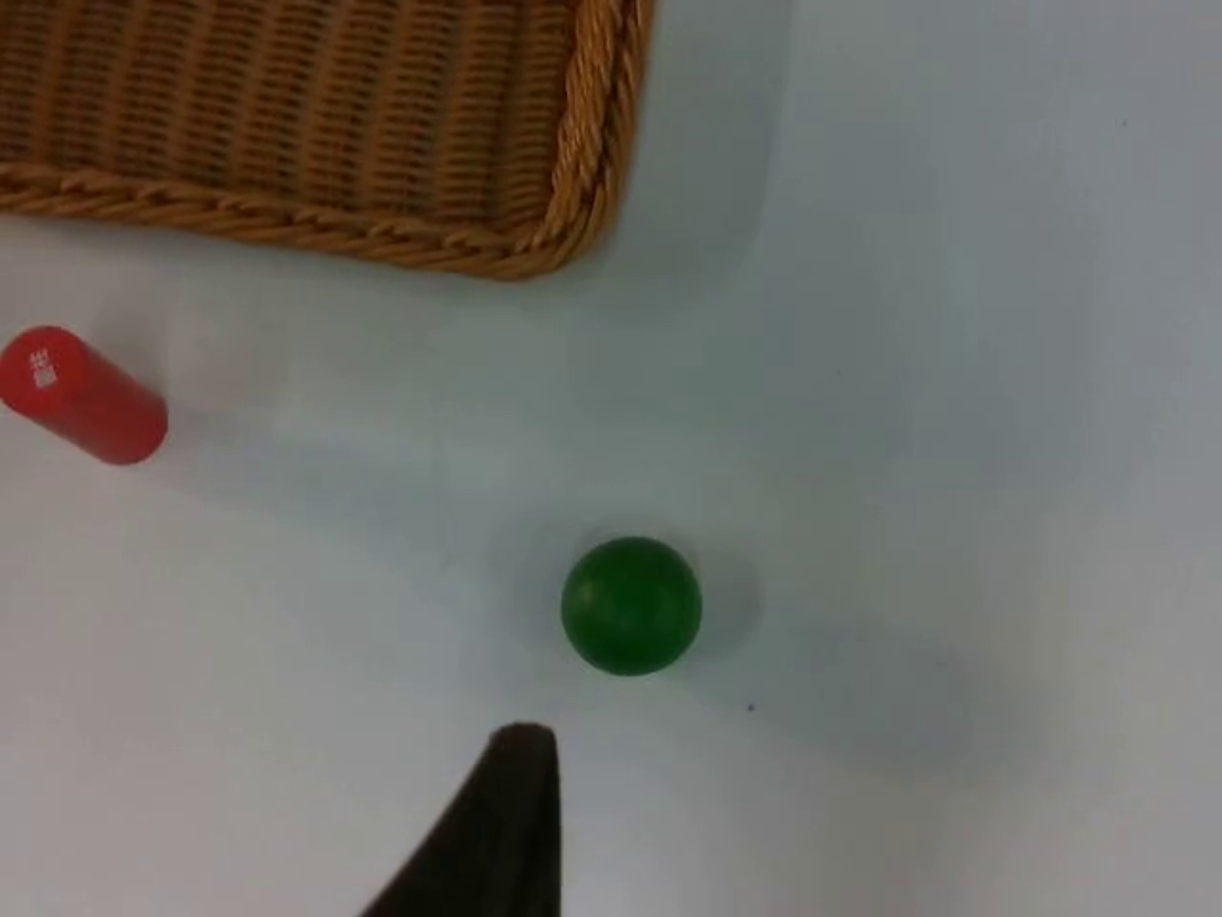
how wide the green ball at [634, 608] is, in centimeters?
4.4 cm
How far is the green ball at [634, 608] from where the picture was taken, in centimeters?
35.0 cm
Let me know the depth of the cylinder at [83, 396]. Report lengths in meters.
0.358 m
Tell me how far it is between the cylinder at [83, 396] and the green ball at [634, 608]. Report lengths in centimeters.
18.0 cm
